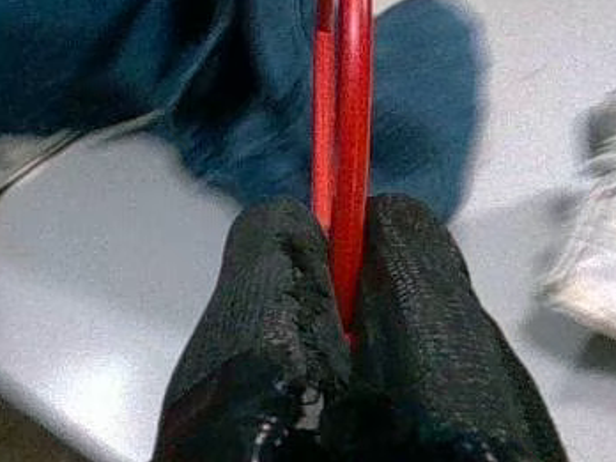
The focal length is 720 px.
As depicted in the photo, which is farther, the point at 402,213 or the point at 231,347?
the point at 402,213

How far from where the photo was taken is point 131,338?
0.296 m

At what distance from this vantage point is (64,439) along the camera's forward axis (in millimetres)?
259

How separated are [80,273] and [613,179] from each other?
0.747 ft

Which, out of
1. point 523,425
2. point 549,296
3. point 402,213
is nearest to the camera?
point 523,425

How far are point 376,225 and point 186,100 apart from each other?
1.013 feet

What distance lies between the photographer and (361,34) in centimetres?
8.0

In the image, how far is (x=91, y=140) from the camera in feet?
1.355

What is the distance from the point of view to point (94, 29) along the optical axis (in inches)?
14.21

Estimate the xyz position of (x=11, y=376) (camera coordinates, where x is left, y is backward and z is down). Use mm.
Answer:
(116, -278, 56)

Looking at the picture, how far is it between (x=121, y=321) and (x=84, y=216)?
0.078m

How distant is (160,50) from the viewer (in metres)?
0.368

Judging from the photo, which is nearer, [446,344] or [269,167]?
[446,344]

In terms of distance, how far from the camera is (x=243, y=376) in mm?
61

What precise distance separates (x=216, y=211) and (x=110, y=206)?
5.6 centimetres

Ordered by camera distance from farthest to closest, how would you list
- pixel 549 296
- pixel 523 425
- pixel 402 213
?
pixel 549 296, pixel 402 213, pixel 523 425

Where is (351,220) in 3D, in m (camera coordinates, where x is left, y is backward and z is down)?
(-0.005, -0.080, -0.001)

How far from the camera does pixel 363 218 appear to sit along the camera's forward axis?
8.1cm

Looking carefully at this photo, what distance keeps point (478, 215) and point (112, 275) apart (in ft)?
0.611

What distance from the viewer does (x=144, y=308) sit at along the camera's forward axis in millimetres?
310

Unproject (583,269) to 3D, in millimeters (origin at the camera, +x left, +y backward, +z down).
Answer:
(-96, -254, 13)

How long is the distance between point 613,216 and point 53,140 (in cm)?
29.6

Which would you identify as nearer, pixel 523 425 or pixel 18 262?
pixel 523 425
